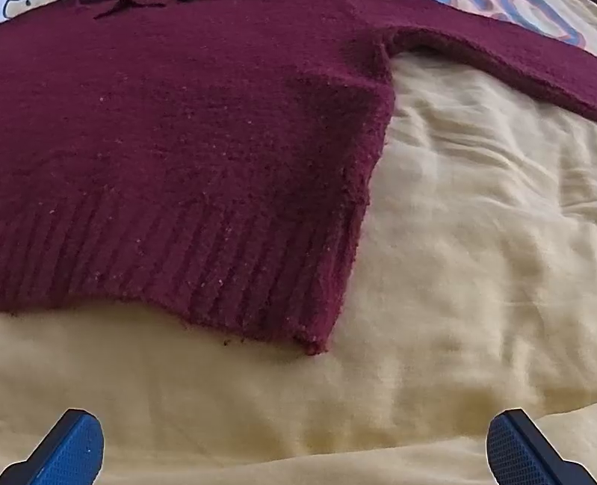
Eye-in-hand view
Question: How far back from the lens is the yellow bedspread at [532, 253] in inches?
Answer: 10.2

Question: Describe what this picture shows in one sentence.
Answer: A dark red knitted sweater with a ribbed hem lies on a pale yellow cloth, with two blue and black gripper fingertips at the bottom corners.

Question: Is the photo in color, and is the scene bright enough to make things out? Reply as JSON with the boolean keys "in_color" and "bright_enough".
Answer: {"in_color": true, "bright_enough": true}

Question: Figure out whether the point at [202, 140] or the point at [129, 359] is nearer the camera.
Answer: point at [129, 359]

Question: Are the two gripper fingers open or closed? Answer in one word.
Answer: Open

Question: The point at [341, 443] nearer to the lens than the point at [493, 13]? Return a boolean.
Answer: True

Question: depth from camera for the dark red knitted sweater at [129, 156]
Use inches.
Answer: 11.7

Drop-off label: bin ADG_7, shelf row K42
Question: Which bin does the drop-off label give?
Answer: Bin ADG_7

